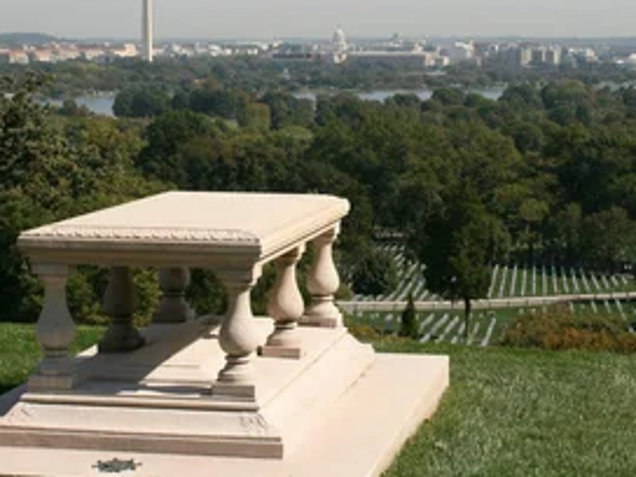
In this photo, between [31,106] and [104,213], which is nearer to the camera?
[104,213]

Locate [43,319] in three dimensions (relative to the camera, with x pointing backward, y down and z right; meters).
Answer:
(-9.60, 0.55, -1.89)

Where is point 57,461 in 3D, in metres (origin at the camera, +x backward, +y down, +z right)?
(-8.97, 1.42, -1.67)

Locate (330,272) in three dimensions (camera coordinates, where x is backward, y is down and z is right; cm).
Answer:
(-1223, 30, 12)

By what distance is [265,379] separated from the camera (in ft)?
32.0

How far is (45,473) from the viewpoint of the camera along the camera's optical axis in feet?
28.5

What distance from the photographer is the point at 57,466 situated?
29.0 feet

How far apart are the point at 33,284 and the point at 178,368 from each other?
17.5m

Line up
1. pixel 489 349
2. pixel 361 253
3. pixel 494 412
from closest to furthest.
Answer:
pixel 494 412 → pixel 489 349 → pixel 361 253

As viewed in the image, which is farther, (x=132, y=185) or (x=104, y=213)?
(x=132, y=185)

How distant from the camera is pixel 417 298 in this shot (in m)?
72.8

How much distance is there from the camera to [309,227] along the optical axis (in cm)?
1074

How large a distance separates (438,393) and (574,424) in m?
1.28

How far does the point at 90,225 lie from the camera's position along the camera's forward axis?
31.1 feet

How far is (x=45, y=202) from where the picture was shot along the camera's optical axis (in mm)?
29429

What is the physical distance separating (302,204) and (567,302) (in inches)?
2344

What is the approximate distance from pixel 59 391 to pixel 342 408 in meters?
2.21

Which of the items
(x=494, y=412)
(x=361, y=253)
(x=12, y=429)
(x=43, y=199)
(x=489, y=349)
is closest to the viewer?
(x=12, y=429)

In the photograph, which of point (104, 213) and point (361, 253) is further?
point (361, 253)

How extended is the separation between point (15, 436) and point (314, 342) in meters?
2.87

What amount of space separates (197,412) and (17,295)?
19.4 m

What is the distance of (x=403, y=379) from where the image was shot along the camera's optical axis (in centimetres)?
1147

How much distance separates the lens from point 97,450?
9186mm
